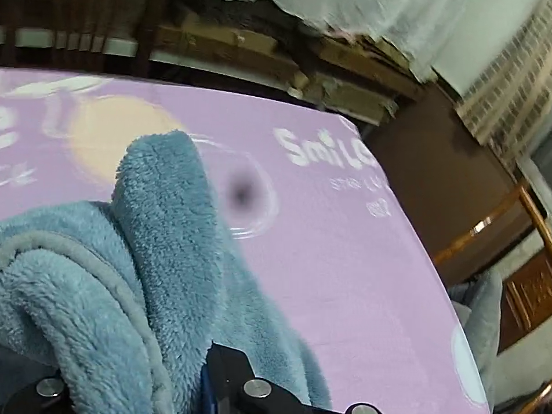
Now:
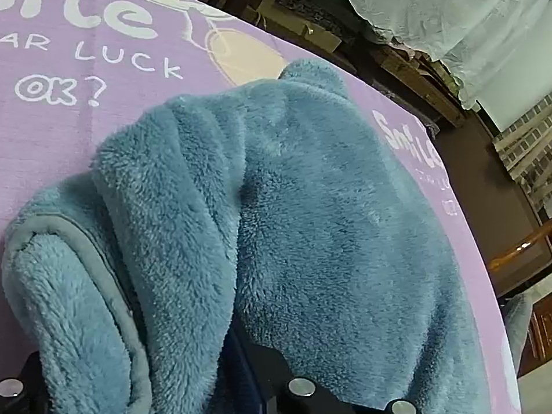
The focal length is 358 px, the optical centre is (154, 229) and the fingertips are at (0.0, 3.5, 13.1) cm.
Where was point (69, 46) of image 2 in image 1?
out of view
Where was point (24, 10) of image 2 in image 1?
out of view
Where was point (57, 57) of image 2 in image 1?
out of view
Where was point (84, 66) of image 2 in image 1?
out of view
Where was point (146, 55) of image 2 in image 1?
[4, 167]
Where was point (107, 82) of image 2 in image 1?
out of view
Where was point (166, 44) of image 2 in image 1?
[23, 145]
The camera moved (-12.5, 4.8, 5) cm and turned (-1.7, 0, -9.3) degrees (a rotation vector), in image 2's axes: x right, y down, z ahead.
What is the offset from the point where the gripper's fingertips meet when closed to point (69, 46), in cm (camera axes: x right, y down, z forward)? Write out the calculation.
Same point in image 1: out of view, so can't triangulate
Depth by eye ~ 22.9 cm
Right of the camera ~ -6.2 cm
Down from the camera ~ -13.3 cm
From the fingertips = (right, down, depth) - fingertips = (-6.2, -13.3, 22.9) - (0.0, 3.5, 13.1) = (-6.2, -16.8, 9.8) cm
If I closed now, would that point be between the fingertips? no
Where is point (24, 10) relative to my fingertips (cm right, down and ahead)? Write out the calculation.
Same point in image 1: out of view, so can't triangulate
Depth by eye ~ 23.1 cm
Right of the camera ~ -10.3 cm
Down from the camera ~ -17.3 cm
From the fingertips = (right, down, depth) - fingertips = (-10.3, -17.3, 23.1) - (0.0, 3.5, 13.1) = (-10.3, -20.8, 10.0) cm
If I closed now, would that point be between the fingertips? no
